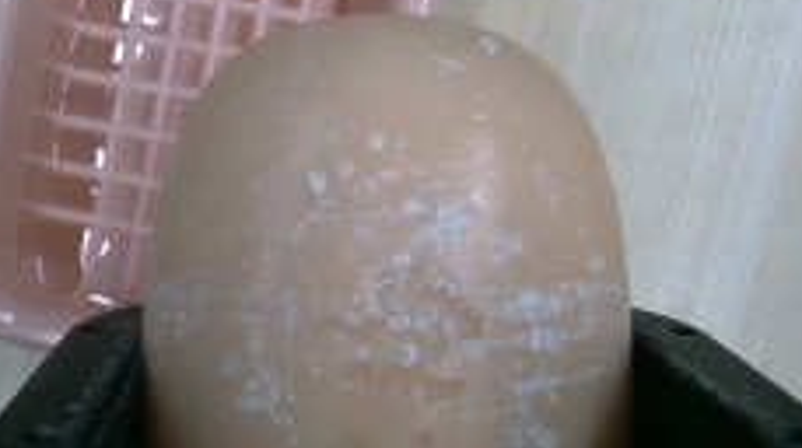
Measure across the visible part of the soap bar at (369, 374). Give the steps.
Real size: about 5.2 cm
Edges: (145, 374), (628, 374)
Size in the image = 628 - 145 = 483 px
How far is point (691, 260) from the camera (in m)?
0.17
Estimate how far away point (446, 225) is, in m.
0.07
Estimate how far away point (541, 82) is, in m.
0.08
